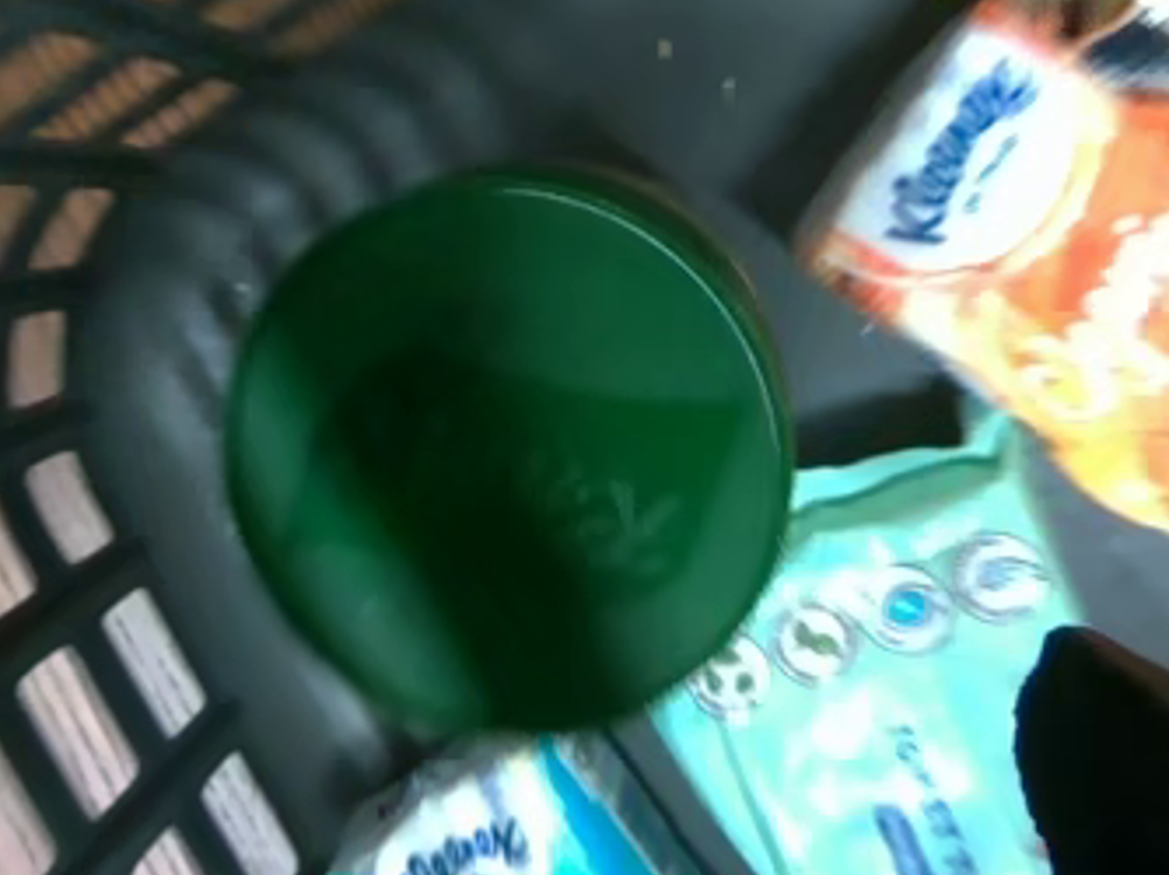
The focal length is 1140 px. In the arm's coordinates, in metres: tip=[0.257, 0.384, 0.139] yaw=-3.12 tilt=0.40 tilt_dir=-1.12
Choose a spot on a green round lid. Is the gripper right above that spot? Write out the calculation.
Green round lid: at (512, 456)
Where the gripper would land: (523, 547)
Offset right in the picture ≈ -0.002 m
Offset up in the picture ≈ 0.011 m
Picture right, in the arm's axes = (cos(yaw), sin(yaw)) = (cos(-3.12), sin(-3.12)) = (-1.000, -0.022)
Picture up, in the arm's axes = (-sin(yaw), cos(yaw)) = (0.022, -1.000)
Move = offset right × picture right + offset up × picture up = -0.002 × (-1.000, -0.022) + 0.011 × (0.022, -1.000) = (0.002, -0.011) m
Target = tip + move = (0.257, 0.384) + (0.002, -0.011) = (0.259, 0.373) m
Distance to move = √(0.002² + (-0.011)²) = 0.011 m
Lined up (within 0.02 m)? 0.011 < 0.02, so yes
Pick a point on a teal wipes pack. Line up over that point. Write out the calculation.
Teal wipes pack: at (838, 729)
Where the gripper would land: (523, 547)
Offset right in the picture ≈ 0.044 m
Offset up in the picture ≈ -0.049 m
Picture right, in the arm's axes = (cos(yaw), sin(yaw)) = (cos(-3.12), sin(-3.12)) = (-1.000, -0.022)
Picture up, in the arm's axes = (-sin(yaw), cos(yaw)) = (0.022, -1.000)
Move = offset right × picture right + offset up × picture up = 0.044 × (-1.000, -0.022) + (-0.049) × (0.022, -1.000) = (-0.045, 0.048) m
Target = tip + move = (0.257, 0.384) + (-0.045, 0.048) = (0.212, 0.432) m
Distance to move = √((-0.045)² + 0.048²) = 0.066 m
Lined up before moving (within 0.02 m)? 0.066 ≥ 0.02, so no
